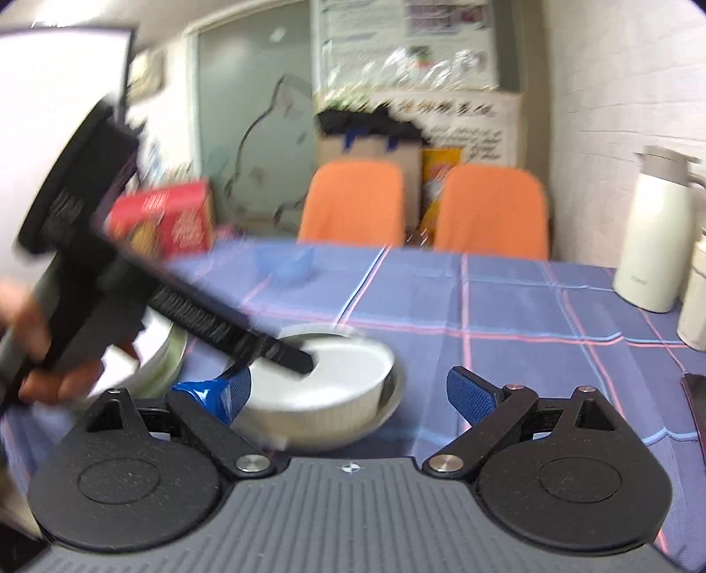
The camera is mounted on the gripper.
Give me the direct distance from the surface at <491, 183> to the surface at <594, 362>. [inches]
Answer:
Approximately 31.3 in.
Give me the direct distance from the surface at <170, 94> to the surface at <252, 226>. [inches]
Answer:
Approximately 43.3 in.
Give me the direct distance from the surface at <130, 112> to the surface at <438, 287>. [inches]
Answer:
Approximately 100.6 in.
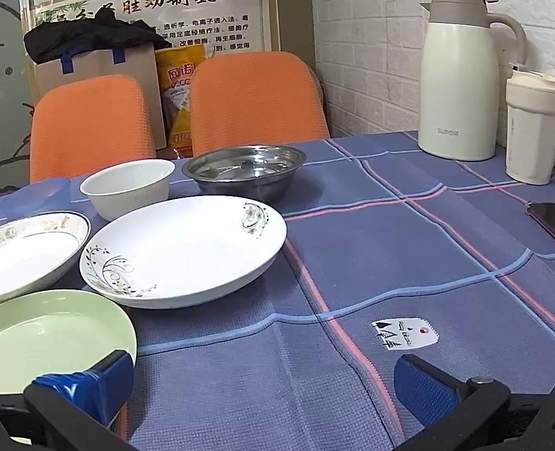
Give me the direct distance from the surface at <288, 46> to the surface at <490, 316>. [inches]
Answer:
Approximately 55.6 in.
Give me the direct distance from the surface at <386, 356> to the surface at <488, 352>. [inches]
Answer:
Approximately 2.8 in.
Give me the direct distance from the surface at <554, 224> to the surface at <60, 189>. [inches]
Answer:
Approximately 22.3 in.
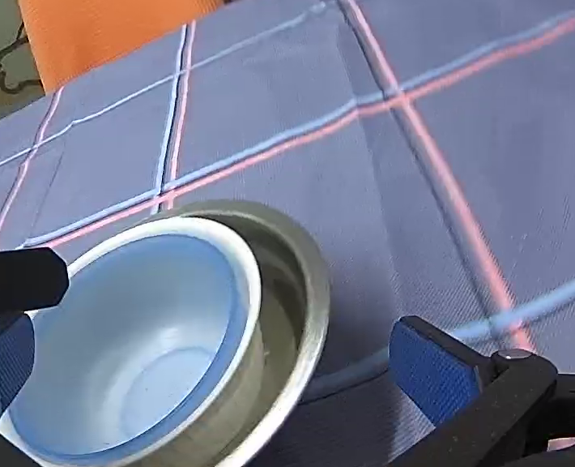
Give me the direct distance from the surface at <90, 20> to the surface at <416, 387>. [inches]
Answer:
Approximately 38.5 in.
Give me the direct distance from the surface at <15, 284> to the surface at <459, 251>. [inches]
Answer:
Approximately 6.4 in.
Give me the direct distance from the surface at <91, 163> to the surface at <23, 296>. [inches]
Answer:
Approximately 11.2 in.
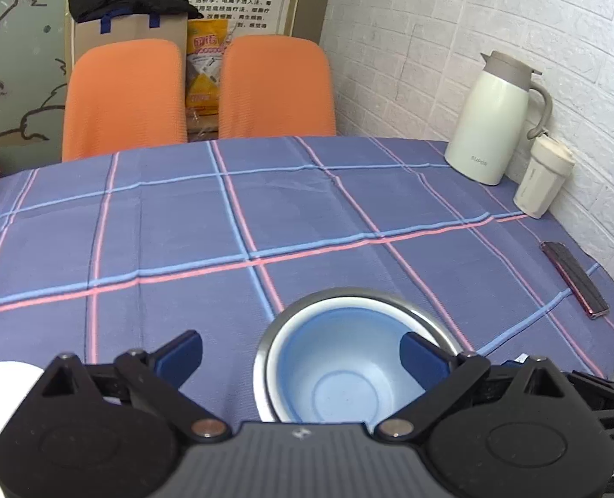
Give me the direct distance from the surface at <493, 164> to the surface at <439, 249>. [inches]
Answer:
Approximately 11.7 in.
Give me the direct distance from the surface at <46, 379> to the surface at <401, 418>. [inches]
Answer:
Approximately 3.8 in.
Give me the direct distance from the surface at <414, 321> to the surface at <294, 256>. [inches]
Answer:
Approximately 5.4 in.
